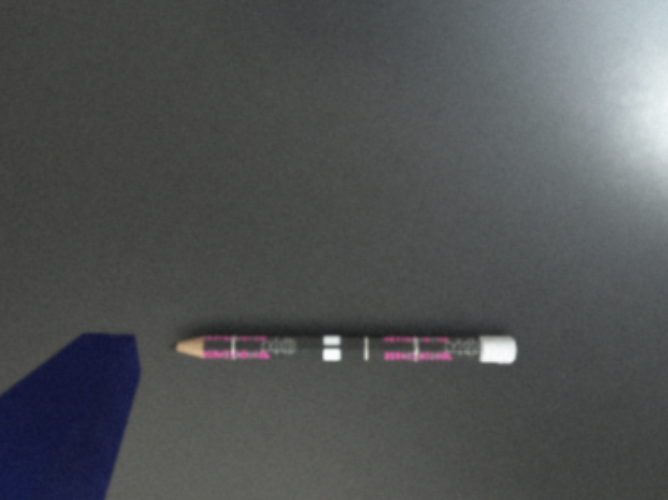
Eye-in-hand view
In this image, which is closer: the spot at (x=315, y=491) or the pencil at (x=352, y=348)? The pencil at (x=352, y=348) is nearer.
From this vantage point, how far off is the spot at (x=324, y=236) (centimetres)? I'd say 23.6 centimetres.
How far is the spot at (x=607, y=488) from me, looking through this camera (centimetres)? It's 29.1 centimetres away.
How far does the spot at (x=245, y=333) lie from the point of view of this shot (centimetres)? About 25.6 centimetres.
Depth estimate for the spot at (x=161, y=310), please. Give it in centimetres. I'd say 25.2 centimetres.
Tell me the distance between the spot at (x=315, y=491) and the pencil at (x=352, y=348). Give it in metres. Around 0.083 metres.
